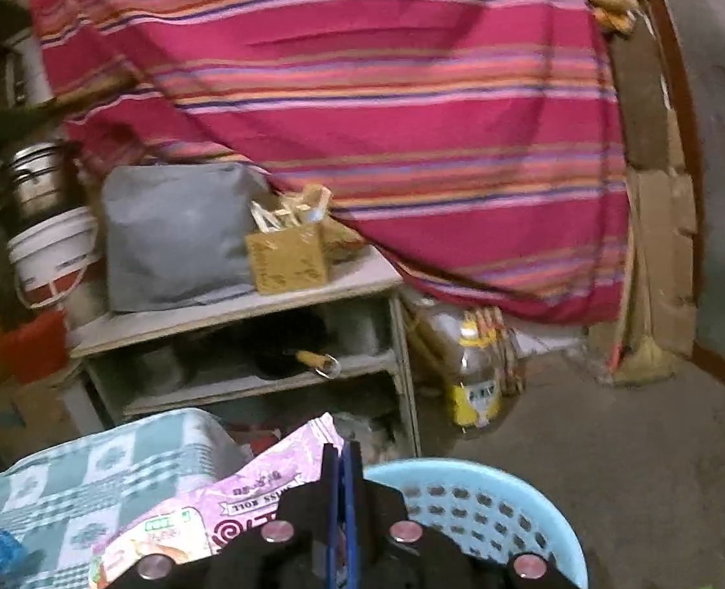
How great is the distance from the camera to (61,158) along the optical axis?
0.84 meters

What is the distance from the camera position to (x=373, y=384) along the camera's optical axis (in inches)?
42.83

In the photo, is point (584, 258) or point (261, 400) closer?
point (261, 400)

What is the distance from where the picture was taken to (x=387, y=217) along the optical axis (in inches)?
43.46

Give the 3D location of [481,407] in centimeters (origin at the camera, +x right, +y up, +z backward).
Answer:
(33.6, -30.7, -105.3)

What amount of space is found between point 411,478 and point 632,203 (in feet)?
4.66

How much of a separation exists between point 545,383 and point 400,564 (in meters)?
1.40

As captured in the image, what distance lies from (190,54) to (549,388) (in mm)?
1547

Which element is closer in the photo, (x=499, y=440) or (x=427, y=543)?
(x=427, y=543)

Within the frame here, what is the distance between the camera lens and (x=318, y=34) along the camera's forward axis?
955mm

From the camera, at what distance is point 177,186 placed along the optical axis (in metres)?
0.80

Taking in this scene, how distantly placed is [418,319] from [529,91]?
80.7 centimetres

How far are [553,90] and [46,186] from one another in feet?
4.99

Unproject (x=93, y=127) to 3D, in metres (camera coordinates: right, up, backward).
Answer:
(-0.832, 0.568, -0.981)

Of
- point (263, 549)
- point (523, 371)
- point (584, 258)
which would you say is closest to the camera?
point (263, 549)

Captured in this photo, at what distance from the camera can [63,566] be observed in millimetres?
248

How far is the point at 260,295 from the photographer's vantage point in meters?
0.82

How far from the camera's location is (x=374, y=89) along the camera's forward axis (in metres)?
1.03

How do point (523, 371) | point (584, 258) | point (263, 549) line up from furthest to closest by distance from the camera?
point (523, 371) > point (584, 258) > point (263, 549)

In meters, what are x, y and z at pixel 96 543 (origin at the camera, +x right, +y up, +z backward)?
(-0.277, -0.250, -0.285)

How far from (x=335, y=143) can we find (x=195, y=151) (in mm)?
393

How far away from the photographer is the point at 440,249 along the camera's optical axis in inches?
45.42

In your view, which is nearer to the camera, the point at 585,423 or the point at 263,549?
the point at 263,549
